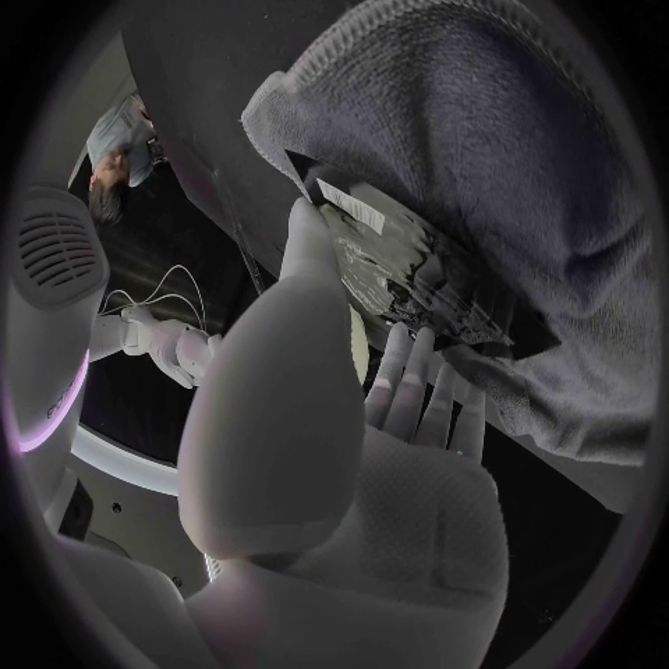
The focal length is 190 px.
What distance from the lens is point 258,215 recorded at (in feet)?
0.710

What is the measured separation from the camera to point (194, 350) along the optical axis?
32.1 cm

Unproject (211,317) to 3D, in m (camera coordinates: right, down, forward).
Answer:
(-0.778, -0.093, 1.015)

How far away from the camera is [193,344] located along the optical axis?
32.2 centimetres

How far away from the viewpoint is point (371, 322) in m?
0.295

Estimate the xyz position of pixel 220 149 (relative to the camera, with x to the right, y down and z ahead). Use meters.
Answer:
(-0.100, -0.128, 0.115)

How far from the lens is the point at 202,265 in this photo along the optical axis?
87.4cm

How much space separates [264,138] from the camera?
74 mm

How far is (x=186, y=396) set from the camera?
3.646 ft

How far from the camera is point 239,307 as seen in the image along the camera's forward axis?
1104 mm

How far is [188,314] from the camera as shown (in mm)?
924
